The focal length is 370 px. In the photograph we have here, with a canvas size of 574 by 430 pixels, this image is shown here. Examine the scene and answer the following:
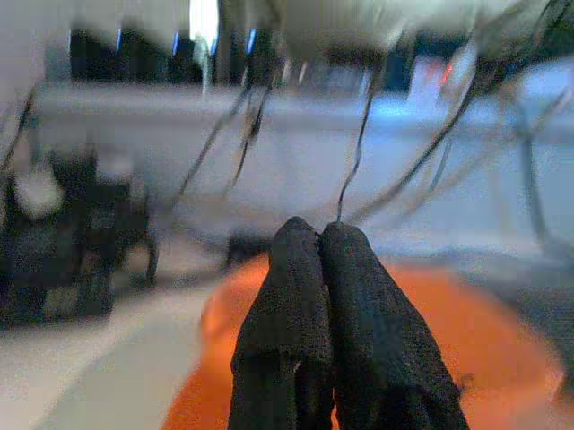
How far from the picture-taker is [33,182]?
461 millimetres

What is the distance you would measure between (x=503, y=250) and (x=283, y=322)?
57.9 cm

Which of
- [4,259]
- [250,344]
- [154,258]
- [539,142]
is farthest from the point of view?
[539,142]

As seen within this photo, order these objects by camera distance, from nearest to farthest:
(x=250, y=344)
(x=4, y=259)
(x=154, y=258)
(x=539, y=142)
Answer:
(x=250, y=344)
(x=4, y=259)
(x=154, y=258)
(x=539, y=142)

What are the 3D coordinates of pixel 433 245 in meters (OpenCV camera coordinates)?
(0.220, 0.046, 0.555)

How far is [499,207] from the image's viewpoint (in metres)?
0.533

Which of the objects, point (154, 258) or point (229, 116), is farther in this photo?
point (229, 116)

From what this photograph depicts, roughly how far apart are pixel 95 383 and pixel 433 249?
18.49 inches

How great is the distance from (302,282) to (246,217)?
0.514 m

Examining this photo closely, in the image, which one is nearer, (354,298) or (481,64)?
(354,298)

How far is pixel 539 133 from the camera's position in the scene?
1.638ft

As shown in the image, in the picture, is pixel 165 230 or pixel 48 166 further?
pixel 165 230

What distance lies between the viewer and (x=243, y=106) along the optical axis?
54.6 centimetres

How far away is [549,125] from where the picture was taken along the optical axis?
489 millimetres

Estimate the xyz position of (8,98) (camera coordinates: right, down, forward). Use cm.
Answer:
(-44.1, -18.4, 56.6)

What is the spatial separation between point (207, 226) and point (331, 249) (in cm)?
52.1

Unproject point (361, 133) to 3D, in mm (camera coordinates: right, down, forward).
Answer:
(106, -120, 534)

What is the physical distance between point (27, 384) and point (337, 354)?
280mm

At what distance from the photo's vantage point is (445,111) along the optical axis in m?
0.496

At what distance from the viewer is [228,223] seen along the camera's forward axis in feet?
1.911

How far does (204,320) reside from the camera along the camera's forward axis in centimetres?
21.9

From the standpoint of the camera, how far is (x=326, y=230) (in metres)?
0.097

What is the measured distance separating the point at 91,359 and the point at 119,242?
0.242m
